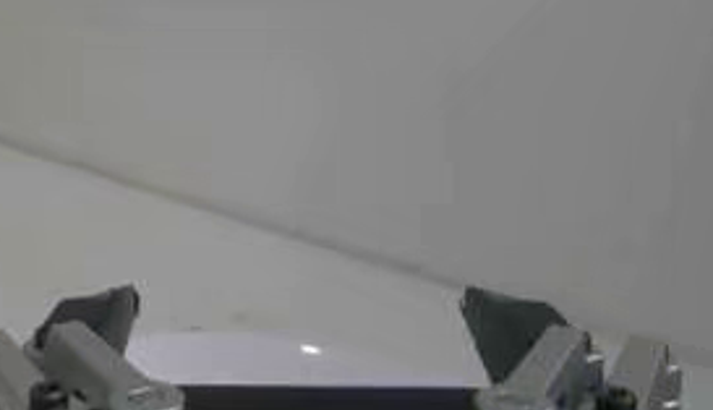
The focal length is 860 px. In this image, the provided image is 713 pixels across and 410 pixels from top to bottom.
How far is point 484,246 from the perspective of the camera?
56.3cm

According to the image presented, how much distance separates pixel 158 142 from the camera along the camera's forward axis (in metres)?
0.588

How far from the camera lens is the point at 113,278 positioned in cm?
47.8

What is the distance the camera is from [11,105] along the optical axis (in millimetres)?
605

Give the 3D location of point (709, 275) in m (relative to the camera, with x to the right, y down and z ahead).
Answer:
(0.207, 0.040, 0.539)

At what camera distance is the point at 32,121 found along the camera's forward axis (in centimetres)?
60.5

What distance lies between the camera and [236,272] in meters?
0.522

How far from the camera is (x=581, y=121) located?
52.4 cm

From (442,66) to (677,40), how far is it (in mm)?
133

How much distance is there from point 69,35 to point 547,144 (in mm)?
330

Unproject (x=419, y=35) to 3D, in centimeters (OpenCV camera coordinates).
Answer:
(3.8, -10.5, 52.6)

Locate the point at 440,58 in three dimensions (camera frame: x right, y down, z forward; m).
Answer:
(0.050, -0.091, 0.528)

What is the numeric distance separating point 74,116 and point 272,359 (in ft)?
0.958

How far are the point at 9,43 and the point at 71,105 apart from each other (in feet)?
0.217

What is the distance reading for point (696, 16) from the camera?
491 millimetres

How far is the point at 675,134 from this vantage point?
51.5 centimetres

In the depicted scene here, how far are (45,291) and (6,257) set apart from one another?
4.3cm
